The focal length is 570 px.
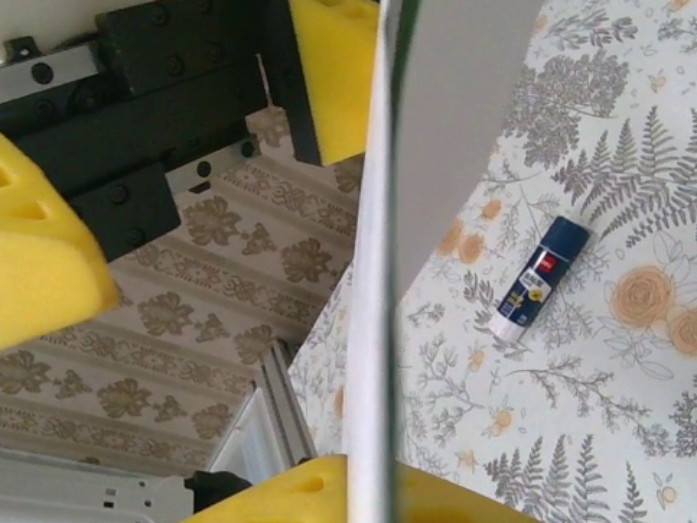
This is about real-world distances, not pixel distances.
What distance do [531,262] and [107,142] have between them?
31.7 cm

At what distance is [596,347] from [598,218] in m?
0.095

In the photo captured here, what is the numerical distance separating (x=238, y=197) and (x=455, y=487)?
0.644 metres

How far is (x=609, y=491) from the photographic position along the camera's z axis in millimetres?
327

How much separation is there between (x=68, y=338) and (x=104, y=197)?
0.613 m

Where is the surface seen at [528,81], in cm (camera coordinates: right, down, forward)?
(16.8, -16.7, 52.5)

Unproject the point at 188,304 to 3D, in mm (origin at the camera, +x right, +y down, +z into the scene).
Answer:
(-209, 55, 731)

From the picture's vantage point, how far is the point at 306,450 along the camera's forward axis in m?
0.621

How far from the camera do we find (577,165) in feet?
1.438

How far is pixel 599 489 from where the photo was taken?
0.332 meters

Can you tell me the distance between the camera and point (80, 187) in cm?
16.6

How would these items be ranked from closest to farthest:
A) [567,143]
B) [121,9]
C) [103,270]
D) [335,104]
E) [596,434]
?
[103,270]
[121,9]
[335,104]
[596,434]
[567,143]

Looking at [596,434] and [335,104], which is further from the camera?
[596,434]

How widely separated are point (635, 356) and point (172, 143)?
0.979 feet

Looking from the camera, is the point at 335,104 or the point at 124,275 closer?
the point at 335,104

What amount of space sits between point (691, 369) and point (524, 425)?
119mm

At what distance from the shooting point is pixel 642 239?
1.205ft

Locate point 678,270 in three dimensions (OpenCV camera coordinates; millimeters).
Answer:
(200, 6, 340)

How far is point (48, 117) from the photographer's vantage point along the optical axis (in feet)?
0.538

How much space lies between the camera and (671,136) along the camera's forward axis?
1.237ft

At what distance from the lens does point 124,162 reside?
17.4cm

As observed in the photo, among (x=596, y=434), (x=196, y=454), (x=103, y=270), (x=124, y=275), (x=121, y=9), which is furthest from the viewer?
(x=196, y=454)

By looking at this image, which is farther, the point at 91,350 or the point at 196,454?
the point at 196,454
